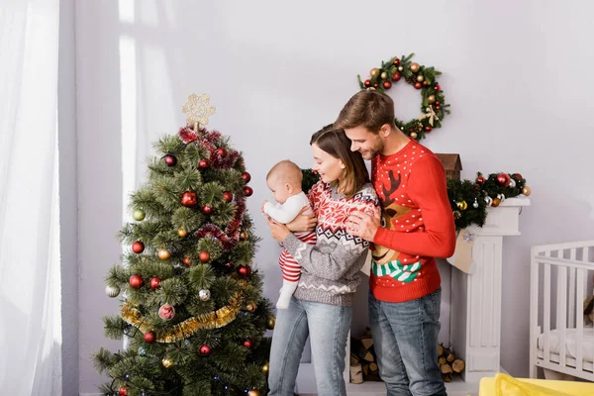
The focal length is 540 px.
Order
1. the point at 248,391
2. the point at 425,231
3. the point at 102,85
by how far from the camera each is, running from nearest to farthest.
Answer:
the point at 425,231 → the point at 248,391 → the point at 102,85

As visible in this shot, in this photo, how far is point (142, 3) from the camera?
2.81 metres

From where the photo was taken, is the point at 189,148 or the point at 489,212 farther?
the point at 489,212

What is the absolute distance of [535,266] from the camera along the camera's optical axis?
2805mm

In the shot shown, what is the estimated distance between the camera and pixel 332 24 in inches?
116

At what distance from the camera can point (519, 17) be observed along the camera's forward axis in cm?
301

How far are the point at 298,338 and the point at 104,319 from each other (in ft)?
2.54

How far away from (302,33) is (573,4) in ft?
5.01

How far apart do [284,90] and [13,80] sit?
1.49 meters

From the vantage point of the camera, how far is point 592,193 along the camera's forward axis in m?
3.12

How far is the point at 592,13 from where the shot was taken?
3035mm

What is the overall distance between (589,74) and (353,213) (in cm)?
211

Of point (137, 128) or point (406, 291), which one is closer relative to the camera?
point (406, 291)

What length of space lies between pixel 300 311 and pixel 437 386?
512mm

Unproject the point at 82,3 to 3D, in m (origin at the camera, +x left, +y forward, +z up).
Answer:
(1.09, 2.77, 0.99)

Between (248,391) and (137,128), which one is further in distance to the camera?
(137,128)

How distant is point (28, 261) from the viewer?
6.28 feet

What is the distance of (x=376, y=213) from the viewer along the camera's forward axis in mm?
1754

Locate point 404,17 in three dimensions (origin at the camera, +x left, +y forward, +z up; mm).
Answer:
(-584, 2959, 983)

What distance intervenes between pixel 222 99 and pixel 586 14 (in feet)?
6.82

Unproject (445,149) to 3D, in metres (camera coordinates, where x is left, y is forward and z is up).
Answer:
(-0.83, 3.02, 0.27)

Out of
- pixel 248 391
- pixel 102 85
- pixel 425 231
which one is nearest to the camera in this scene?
pixel 425 231

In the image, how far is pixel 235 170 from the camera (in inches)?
80.9
